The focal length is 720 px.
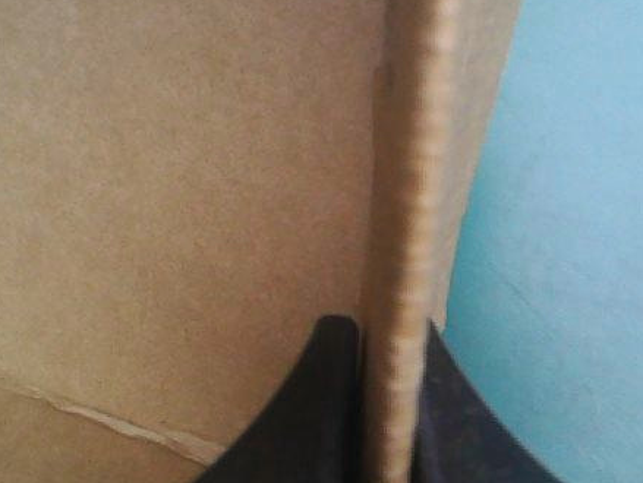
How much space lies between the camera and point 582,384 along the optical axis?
0.282 meters

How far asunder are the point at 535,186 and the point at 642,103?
5.6 cm

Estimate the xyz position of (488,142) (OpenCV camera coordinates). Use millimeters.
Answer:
(70, -42, 300)

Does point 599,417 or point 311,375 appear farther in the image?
point 599,417

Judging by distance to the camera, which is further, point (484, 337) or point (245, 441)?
point (484, 337)

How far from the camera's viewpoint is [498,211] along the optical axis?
295 millimetres

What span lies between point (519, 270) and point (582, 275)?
0.025 metres

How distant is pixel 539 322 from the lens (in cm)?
28.7

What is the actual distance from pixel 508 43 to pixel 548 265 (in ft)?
0.317

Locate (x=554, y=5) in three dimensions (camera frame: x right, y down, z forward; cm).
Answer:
(10.0, -10.2, 30.1)

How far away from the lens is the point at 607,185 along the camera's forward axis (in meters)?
0.288

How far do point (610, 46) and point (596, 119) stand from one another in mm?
33

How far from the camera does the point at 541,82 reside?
0.298m

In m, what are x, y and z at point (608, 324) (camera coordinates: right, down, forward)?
(0.113, 0.032, 0.282)

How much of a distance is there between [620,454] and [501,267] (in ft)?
0.268

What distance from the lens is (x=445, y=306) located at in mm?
294

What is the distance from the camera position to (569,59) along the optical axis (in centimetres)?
29.7

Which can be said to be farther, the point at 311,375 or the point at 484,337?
the point at 484,337

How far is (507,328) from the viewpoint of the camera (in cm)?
28.9

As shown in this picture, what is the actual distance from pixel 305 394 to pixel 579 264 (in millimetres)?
220

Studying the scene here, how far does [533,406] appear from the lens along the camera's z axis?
0.284 meters
